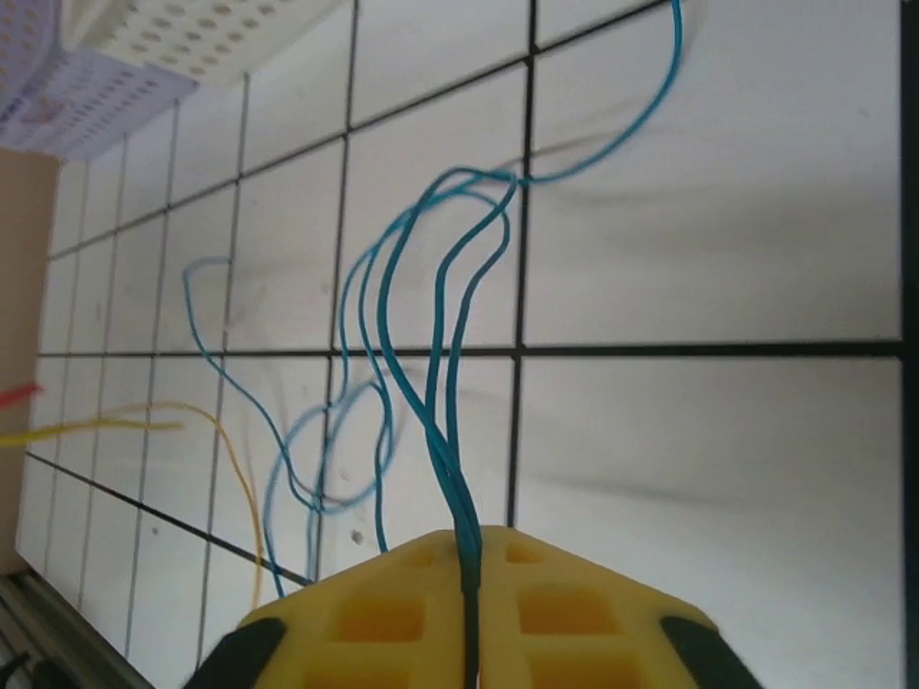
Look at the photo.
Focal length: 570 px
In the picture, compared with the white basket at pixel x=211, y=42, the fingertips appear lower.
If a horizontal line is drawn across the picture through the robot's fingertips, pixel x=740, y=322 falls above it.
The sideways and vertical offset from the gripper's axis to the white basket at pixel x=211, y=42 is 13.1 cm to the left and 8.5 cm up.
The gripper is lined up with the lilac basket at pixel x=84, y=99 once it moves 26.1 cm to the left and 5.5 cm up.
